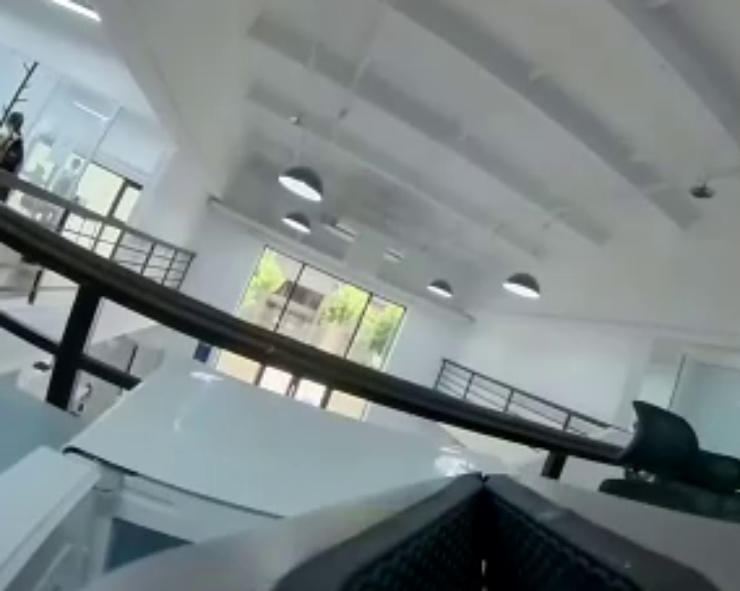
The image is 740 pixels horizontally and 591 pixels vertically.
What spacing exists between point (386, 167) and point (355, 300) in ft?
6.294

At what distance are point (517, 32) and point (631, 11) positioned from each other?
1.129 metres

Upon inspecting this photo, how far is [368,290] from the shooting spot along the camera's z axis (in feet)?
18.852

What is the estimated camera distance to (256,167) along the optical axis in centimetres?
588.8

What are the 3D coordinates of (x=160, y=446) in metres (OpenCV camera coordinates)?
(-0.133, 0.091, 0.236)

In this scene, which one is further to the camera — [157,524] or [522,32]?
[522,32]

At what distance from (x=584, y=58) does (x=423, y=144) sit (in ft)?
7.822

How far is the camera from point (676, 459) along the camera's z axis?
32.18 inches

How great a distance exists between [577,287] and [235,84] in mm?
5418

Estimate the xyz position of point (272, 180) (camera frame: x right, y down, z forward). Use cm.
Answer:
(-148.9, -168.2, 592.1)

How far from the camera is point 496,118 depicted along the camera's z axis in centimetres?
389.9

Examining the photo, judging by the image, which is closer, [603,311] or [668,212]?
[668,212]

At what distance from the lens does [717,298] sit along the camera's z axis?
3.107 m

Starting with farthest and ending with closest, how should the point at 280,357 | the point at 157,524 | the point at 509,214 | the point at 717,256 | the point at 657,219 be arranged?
the point at 509,214
the point at 657,219
the point at 717,256
the point at 280,357
the point at 157,524

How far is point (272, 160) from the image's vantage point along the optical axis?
5.874 metres

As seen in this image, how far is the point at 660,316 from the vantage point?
3651 mm

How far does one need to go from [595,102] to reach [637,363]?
3088mm

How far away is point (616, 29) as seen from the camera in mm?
2176

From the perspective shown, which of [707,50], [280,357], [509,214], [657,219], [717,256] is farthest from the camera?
[509,214]

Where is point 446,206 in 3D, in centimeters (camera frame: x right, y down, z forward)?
(106.0, -127.6, 548.2)

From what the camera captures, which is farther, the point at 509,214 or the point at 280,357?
the point at 509,214

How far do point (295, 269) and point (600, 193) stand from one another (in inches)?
168.55

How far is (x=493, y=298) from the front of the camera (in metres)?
5.783
